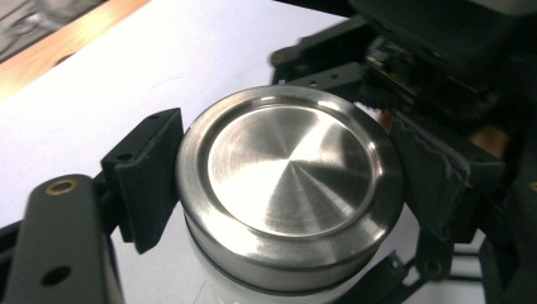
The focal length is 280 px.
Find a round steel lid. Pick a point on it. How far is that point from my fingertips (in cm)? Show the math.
Where the fingertips would meet: at (280, 140), depth ≈ 10.8 cm
Round steel lid: at (289, 175), depth ≈ 8.3 cm
Ahead = object depth − fingertip depth = 8.3 − 10.8 = -2.5 cm
Right of the fingertips ≈ 0.2 cm
Down from the fingertips ≈ 1.2 cm
Straight-line distance = √(ahead² + right² + down²) = √((-2.5)² + 0.2² + 1.2²) = 2.8 cm
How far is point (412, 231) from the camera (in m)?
0.226
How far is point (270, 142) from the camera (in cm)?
8.9
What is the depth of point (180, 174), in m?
0.082
